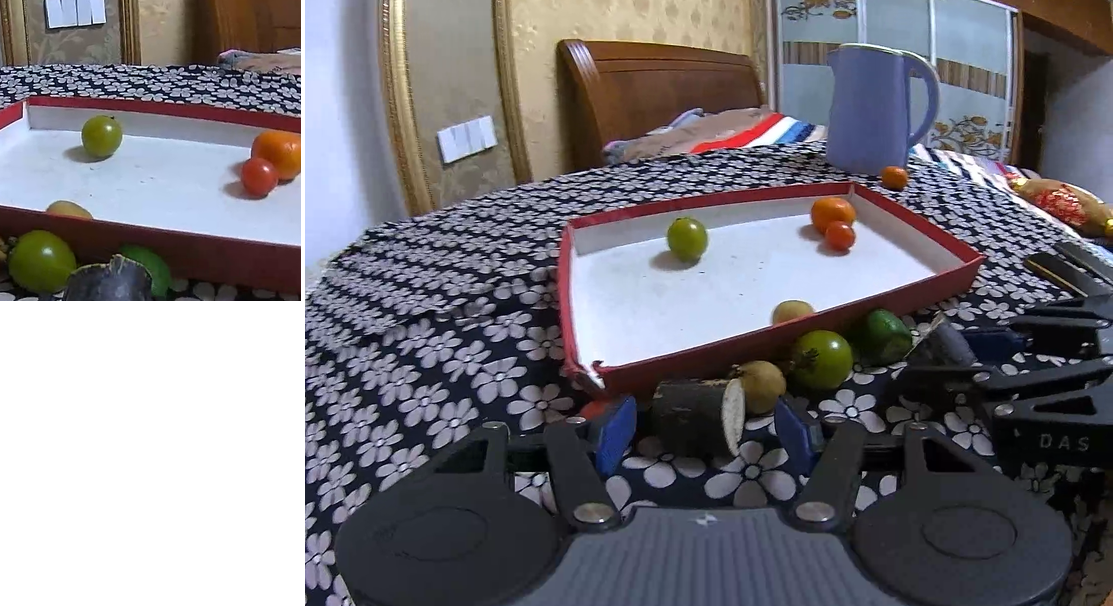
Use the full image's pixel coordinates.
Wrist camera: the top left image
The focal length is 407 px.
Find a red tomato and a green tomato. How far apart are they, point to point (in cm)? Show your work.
Red tomato: pixel (259, 176), depth ≈ 26.5 cm
Green tomato: pixel (101, 137), depth ≈ 33.0 cm
Difference in the image plane ≈ 11.4 cm
Depth difference = 33.0 - 26.5 = 6.5 cm
Distance = sqrt(difference in the image plane^2 + depth difference^2) = sqrt(11.4^2 + 6.5^2) = 13.1 cm
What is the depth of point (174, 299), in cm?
19.7
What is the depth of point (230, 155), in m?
0.331
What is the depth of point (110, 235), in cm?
20.3
